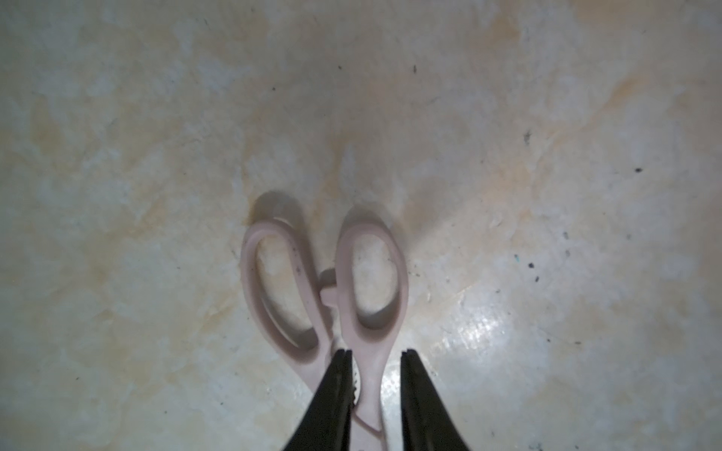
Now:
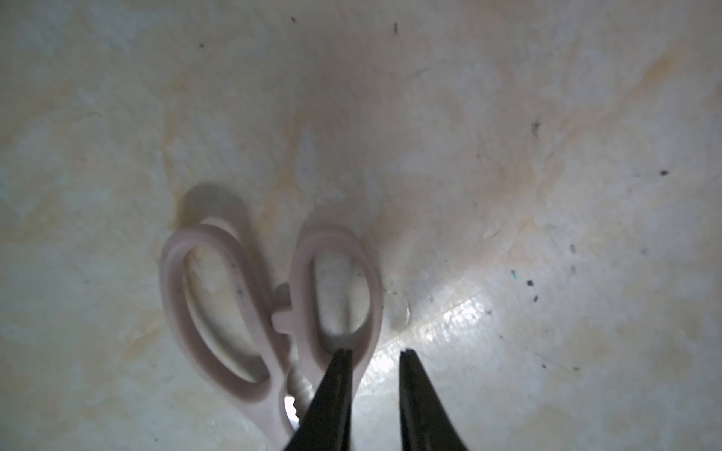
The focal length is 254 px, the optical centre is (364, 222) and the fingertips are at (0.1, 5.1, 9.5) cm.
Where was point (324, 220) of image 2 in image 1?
[360, 215]
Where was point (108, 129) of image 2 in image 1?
[204, 151]
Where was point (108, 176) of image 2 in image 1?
[201, 185]
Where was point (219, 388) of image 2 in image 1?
[279, 351]
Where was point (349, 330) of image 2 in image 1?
[380, 307]
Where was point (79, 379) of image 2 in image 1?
[166, 349]
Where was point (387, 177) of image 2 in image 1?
[410, 180]
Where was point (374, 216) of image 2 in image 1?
[400, 211]
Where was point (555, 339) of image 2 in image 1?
[556, 316]
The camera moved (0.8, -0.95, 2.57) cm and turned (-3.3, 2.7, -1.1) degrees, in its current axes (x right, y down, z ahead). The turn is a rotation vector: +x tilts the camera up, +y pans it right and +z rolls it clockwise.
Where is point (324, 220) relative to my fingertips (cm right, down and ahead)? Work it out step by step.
In image 1: (360, 215)
Lens distortion: small
Without the rotation = (360, 215) rotated by (3.3, -2.7, 1.1) degrees = (348, 200)
Disparity in x = 348 - 324 = 24 px
Pixels from centre = 348 - 364 = -16 px
Depth = (focal length * move right - pixels from centre * move ahead) / disparity = (254 * 0.8 - (-16) * 2.57) / 24 = (203.2 - (-41.12)) / 24 = 244.32 / 24 = 10.2 cm
Right of the camera = (x - centre x) * depth / focal length = (324 - 364) * 10.2 / 254 = -1.6 cm
Down from the camera = (y - centre y) * depth / focal length = (220 - 222) * 10.2 / 254 = -0.1 cm
Offset = (right, down, depth) - fingertips = (-1.6, -0.1, 10.2) - (0.1, 5.1, 9.5) = (-1.7, -5.2, 0.7) cm
If I closed now, would that point be between the fingertips? no
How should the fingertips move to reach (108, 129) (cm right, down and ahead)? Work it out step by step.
In image 1: (204, 151)
Lens distortion: small
Without the rotation = (204, 151) rotated by (3.3, -2.7, 1.1) degrees = (185, 129)
Disparity in x = 185 - 108 = 77 px
Pixels from centre = 185 - 364 = -179 px
Depth = (focal length * move right - pixels from centre * move ahead) / disparity = (254 * 0.8 - (-179) * 2.57) / 77 = (203.2 - (-460.03)) / 77 = 663.23 / 77 = 8.6 cm
Right of the camera ~ -8.7 cm
Down from the camera ~ -3.0 cm
Offset = (right, down, depth) - fingertips = (-8.7, -3.0, 8.6) - (0.1, 5.1, 9.5) = (-8.8, -8.1, -0.9) cm
If I closed now, would that point be between the fingertips? no
